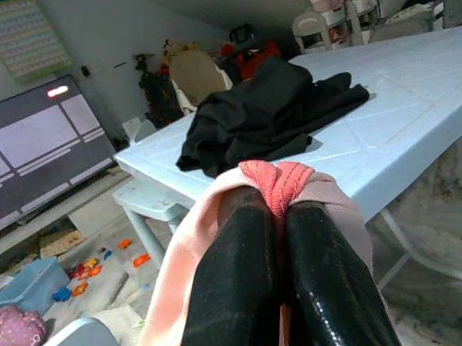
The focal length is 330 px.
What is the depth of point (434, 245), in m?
1.077
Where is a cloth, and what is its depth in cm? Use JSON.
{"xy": [261, 119], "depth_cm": 47.5}
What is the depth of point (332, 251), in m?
0.064
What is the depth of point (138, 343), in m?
0.114
